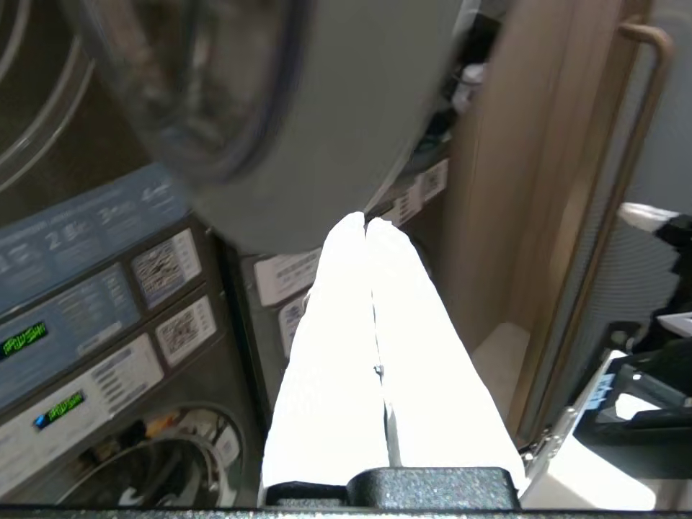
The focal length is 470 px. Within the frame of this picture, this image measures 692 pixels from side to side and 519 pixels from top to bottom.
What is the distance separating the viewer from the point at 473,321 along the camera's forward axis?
71.22 inches

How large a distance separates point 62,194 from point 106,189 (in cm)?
5.3

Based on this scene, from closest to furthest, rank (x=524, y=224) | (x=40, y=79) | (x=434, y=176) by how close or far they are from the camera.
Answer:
(x=40, y=79), (x=434, y=176), (x=524, y=224)

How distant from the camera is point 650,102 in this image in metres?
1.098

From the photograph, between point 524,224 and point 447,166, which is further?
point 524,224

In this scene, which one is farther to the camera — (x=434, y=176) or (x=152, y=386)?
(x=434, y=176)

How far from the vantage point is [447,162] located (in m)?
1.312

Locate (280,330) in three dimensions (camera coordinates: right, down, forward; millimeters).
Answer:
(-134, 144, 956)

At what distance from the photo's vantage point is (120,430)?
0.734 m

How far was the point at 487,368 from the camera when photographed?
6.122ft

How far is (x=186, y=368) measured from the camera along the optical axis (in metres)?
0.810

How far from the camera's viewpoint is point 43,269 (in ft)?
1.792

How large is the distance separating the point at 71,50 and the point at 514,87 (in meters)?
1.107

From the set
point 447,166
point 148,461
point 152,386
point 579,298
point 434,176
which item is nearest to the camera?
point 152,386

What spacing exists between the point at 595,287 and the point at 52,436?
141.9 cm

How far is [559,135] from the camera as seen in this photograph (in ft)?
4.847

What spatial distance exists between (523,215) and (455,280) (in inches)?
15.51

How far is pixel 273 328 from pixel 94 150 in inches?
19.71

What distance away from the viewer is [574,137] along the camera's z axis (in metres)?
1.428

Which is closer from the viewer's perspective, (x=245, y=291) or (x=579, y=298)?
(x=245, y=291)

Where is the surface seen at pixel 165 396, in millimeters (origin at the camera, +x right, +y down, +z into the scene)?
(-310, 234, 790)

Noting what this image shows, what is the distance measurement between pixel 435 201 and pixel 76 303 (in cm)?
90.0

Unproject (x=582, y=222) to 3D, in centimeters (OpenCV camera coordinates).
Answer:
(64.7, -10.2, 133.1)
